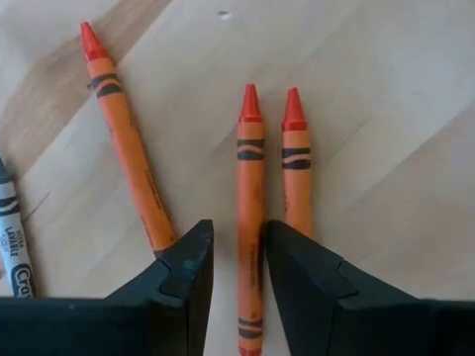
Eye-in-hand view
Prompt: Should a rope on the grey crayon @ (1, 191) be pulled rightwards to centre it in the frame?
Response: Yes

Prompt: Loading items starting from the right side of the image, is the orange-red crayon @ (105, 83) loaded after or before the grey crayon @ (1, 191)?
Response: Before

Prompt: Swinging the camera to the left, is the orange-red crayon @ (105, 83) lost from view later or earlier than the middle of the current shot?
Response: Later

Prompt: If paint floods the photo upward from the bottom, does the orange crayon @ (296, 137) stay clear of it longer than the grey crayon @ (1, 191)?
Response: Yes

